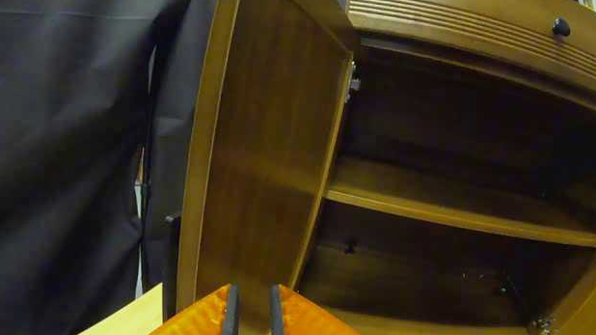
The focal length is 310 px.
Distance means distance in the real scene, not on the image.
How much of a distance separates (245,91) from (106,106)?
47.3 centimetres

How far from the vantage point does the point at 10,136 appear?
32.1 cm

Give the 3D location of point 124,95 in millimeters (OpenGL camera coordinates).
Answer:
(-331, 155, -511)

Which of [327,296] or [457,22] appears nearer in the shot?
[457,22]

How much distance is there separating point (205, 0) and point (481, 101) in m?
0.67

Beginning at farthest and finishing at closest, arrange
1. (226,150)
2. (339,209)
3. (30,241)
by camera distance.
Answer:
(339,209)
(30,241)
(226,150)

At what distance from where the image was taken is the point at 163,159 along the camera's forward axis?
0.64 meters

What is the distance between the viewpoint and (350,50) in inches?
12.16

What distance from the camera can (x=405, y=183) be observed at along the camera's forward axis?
20.44 inches

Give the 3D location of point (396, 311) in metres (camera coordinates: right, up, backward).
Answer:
(0.209, -0.333, -0.547)

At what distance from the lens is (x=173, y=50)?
22.85 inches

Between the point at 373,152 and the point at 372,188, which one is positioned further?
the point at 373,152

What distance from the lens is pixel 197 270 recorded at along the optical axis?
147 mm

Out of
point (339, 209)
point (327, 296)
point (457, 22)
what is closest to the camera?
point (457, 22)

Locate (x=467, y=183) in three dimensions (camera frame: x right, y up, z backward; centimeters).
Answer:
(37.3, -4.7, -60.7)

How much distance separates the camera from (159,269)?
73.6cm

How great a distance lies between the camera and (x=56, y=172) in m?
0.43

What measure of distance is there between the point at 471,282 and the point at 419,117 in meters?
0.50

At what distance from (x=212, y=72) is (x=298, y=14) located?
0.270ft

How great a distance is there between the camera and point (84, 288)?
56.0cm

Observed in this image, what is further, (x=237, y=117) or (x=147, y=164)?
(x=147, y=164)

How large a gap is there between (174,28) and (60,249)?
23.33 inches

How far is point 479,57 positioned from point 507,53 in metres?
0.04
